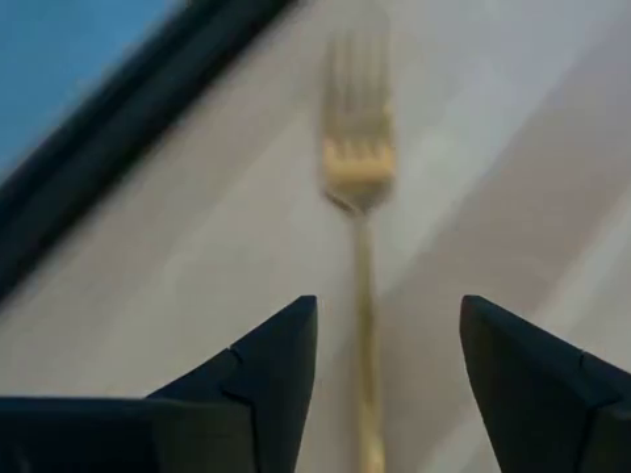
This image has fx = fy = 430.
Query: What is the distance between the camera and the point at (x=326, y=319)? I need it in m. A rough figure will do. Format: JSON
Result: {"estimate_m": 0.15}
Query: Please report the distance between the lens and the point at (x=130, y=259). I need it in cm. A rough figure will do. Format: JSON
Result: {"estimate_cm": 15}
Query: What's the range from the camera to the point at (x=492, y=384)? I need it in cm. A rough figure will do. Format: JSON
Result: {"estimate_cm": 8}
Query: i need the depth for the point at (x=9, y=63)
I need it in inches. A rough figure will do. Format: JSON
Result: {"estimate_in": 6}
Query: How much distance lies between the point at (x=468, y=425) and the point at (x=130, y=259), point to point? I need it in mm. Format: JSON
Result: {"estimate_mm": 132}
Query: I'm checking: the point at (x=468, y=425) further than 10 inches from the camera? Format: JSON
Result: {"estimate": false}
